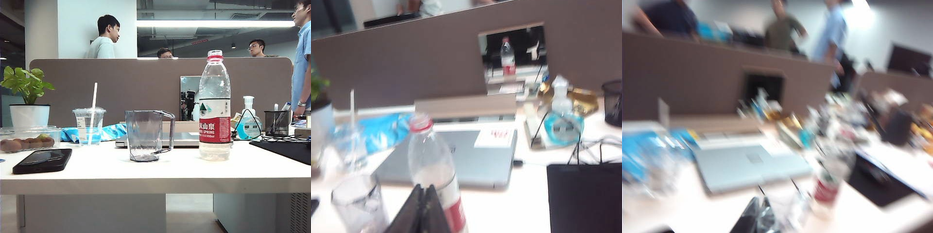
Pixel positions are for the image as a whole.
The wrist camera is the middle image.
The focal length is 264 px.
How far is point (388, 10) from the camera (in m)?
2.03
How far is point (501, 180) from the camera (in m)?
0.51
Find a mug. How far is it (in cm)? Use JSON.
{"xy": [360, 204], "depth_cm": 40.8}
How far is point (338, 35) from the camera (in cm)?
100.1
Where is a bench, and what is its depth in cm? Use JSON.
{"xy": [516, 204], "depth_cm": 47.4}
